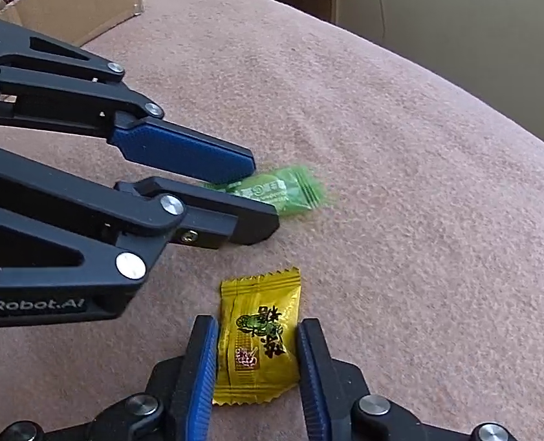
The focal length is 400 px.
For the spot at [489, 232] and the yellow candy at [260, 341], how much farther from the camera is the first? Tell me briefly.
Something like 3 centimetres.
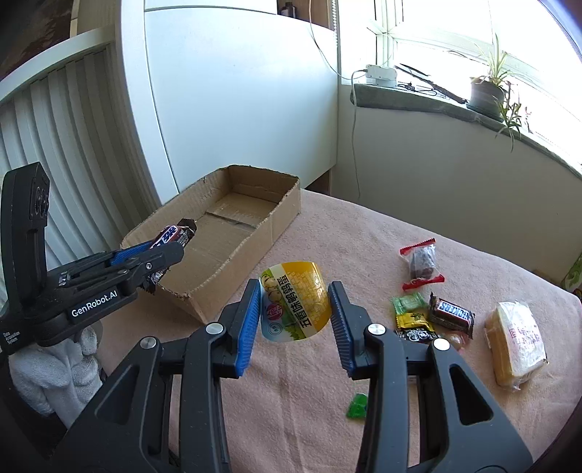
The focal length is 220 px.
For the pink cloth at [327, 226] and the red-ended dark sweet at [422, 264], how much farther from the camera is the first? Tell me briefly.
Something like 12 centimetres.
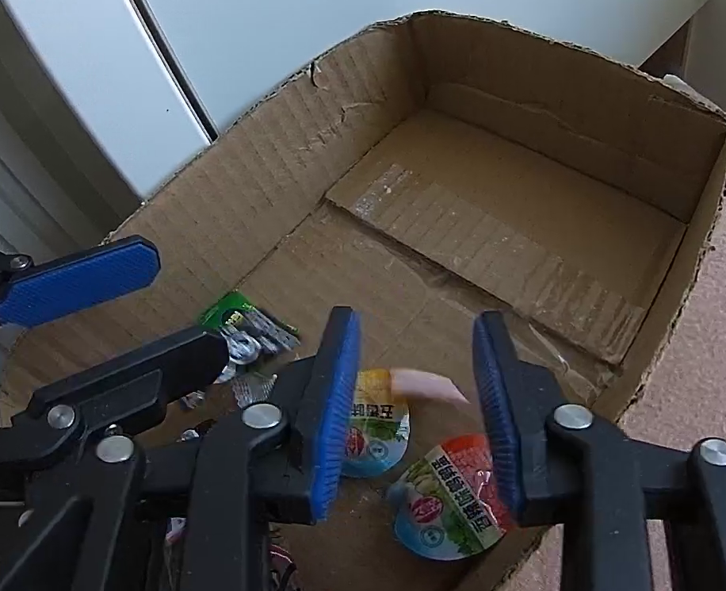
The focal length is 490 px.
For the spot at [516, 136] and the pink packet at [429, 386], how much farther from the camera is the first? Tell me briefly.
Something like 5 centimetres.
